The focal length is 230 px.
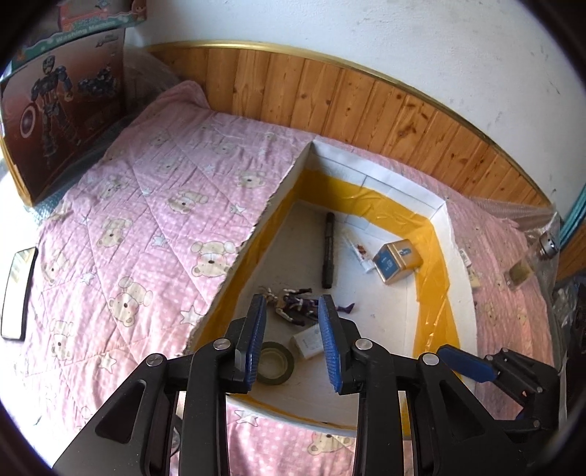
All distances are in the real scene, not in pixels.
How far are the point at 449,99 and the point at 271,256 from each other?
2.024ft

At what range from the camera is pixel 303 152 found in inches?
10.39

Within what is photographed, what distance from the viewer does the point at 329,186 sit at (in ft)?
1.089

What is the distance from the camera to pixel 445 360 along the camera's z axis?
129mm

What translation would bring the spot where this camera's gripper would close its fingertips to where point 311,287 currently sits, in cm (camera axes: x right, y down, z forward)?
(2.7, 2.3, 15.4)

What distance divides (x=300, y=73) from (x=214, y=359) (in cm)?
61.7

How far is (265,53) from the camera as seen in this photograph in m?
0.428

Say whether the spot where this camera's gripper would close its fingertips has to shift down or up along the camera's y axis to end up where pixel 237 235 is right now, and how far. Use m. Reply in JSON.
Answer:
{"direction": "up", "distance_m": 0.045}

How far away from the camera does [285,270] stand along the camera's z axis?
29.3 centimetres

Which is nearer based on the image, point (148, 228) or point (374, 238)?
point (148, 228)

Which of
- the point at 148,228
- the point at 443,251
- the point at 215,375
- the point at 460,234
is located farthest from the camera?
the point at 460,234

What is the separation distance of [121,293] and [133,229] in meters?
0.105

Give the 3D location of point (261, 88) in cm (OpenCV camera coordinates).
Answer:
(-7.7, -41.9, 50.8)

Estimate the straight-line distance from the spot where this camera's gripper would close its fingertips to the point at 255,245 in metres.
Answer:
0.081

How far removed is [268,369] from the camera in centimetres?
20.7

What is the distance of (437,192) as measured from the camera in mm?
544

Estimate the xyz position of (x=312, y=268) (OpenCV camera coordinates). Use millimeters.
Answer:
(30, 34, 303)

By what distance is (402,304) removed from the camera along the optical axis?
294 mm

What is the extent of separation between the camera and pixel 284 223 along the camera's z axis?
13.45 inches

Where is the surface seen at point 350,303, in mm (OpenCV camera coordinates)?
(79, 79, 281)

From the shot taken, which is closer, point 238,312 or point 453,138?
point 238,312

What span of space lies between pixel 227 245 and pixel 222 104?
499 mm

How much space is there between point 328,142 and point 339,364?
1.895 ft

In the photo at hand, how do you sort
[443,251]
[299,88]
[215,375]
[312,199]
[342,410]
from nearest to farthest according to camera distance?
[215,375] < [342,410] < [443,251] < [312,199] < [299,88]

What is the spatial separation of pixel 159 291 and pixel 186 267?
4.7cm

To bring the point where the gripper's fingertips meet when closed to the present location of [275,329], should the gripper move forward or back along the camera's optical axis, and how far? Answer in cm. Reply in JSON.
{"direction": "forward", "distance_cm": 11.1}

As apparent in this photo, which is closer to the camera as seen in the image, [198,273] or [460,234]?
[198,273]
